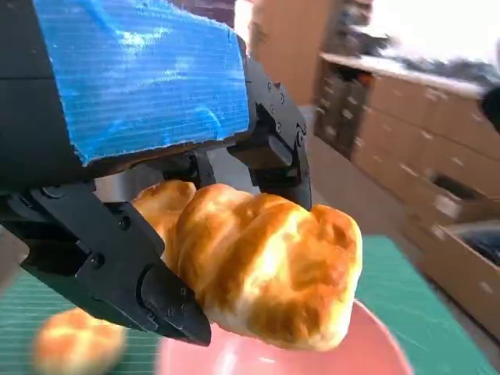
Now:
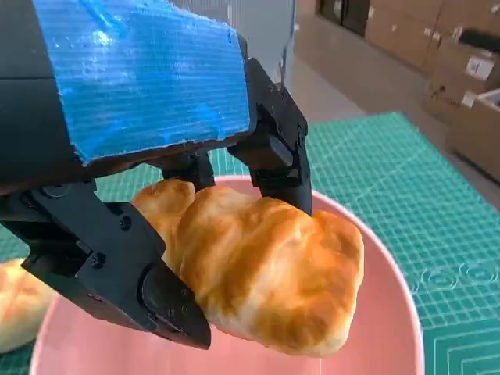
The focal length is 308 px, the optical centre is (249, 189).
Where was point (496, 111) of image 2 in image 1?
[463, 246]
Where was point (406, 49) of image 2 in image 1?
[387, 178]
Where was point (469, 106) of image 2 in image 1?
[441, 238]
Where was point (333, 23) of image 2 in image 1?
[327, 144]
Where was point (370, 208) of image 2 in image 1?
hidden
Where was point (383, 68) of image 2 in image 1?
[367, 189]
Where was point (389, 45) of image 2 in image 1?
[372, 172]
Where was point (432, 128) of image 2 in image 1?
[407, 250]
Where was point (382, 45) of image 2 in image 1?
[366, 170]
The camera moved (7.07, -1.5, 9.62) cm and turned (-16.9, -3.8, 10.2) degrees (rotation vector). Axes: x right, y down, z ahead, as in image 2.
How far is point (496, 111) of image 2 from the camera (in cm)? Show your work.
Same point in image 1: (463, 246)
Lens distortion: small
Without the rotation = (463, 246) rotated by (16.9, 3.8, -10.2) degrees = (495, 112)
Shift in x = 495 - 496 = -1 px, too small to triangulate
Depth by eye ≈ 122.9 cm
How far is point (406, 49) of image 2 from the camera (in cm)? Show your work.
Same point in image 1: (387, 178)
Lens distortion: small
Without the rotation = (387, 178) rotated by (16.9, 3.8, -10.2) degrees = (410, 52)
Shift in x = 410 - 406 = 4 px, too small to triangulate
Depth by eye ≈ 198.4 cm
